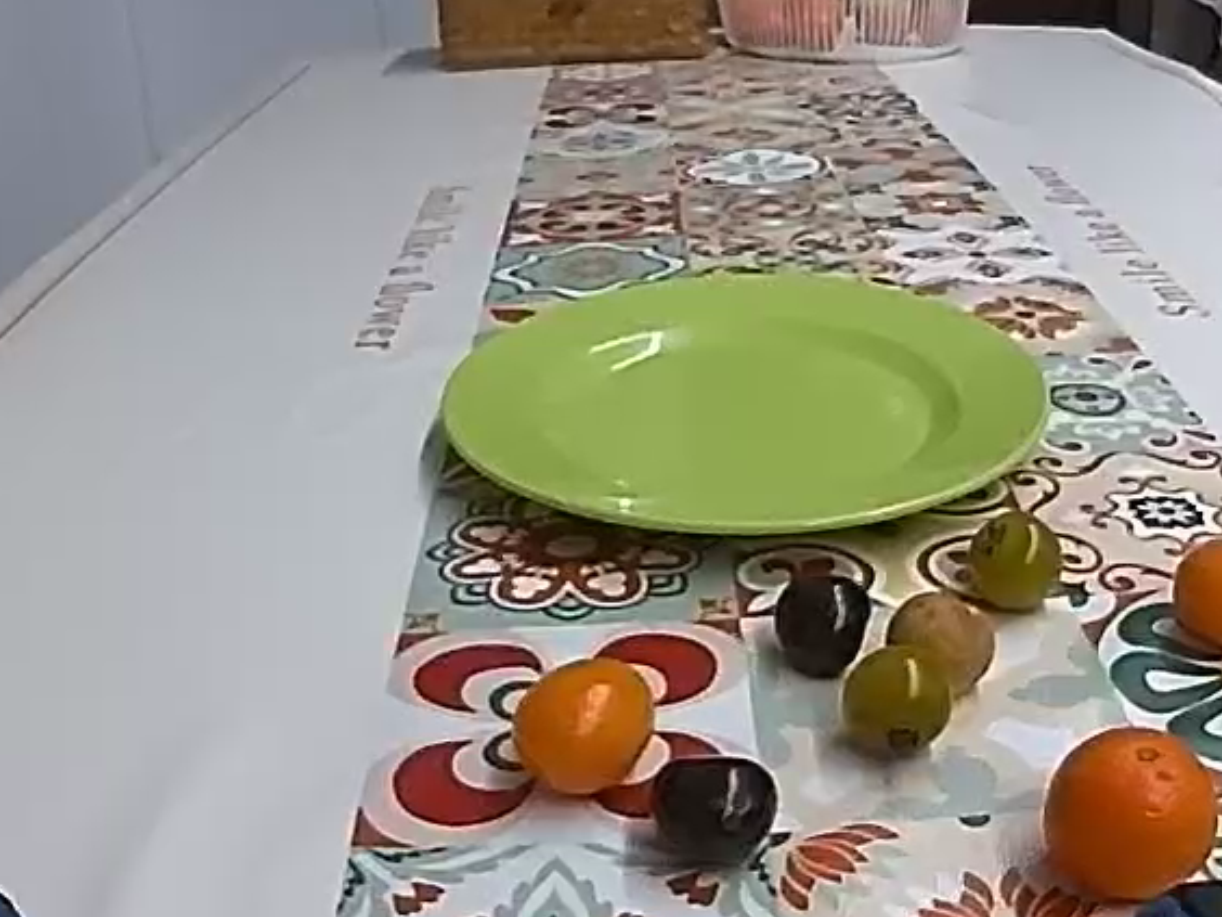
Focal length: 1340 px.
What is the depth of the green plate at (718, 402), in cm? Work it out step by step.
Actual size ≈ 21.6 cm
Edge pixels: (443, 403), (1043, 403)
Size in pixels = 1043 - 443 = 600 px
Depth = focal length × actual size / size in pixels = 1340 × 21.6 / 600 = 48.2 cm
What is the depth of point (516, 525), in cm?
44.0
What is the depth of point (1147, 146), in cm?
84.6
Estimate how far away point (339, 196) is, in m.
0.839
